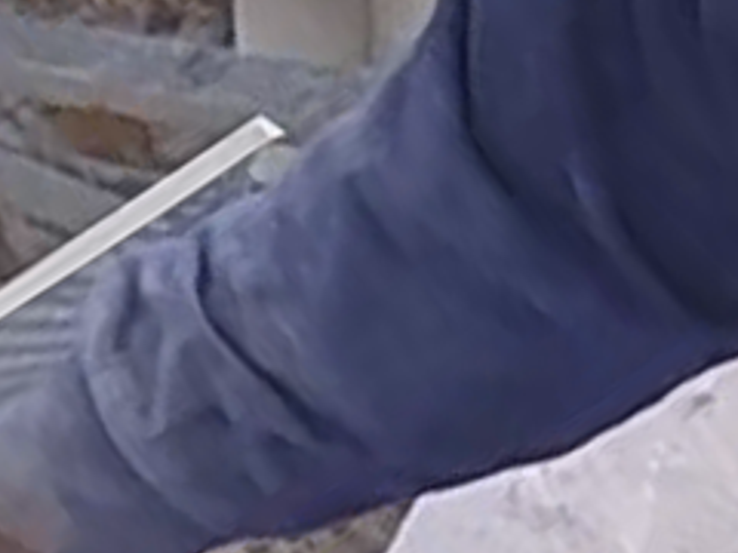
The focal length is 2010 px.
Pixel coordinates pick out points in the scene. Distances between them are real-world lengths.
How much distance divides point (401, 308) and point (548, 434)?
54 mm

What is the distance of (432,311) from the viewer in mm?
475

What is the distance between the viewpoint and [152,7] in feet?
2.992

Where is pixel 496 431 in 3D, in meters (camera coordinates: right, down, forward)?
(0.032, 0.038, 0.498)

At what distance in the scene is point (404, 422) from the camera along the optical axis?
49.4 cm

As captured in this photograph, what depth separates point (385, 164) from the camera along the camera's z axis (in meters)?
0.465

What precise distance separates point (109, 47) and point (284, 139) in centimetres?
10.1

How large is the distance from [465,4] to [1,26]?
43.3cm

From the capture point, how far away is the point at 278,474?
0.502 meters

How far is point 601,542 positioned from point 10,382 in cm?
23.5

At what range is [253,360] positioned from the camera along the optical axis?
493mm

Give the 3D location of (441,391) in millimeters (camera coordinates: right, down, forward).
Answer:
(18, 28, 488)

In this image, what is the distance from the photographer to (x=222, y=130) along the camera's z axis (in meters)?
0.776

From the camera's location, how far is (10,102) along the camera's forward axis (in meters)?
0.874

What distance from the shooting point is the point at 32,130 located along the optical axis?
0.878 metres

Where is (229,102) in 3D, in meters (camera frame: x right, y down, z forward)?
(-0.054, -0.067, 0.779)
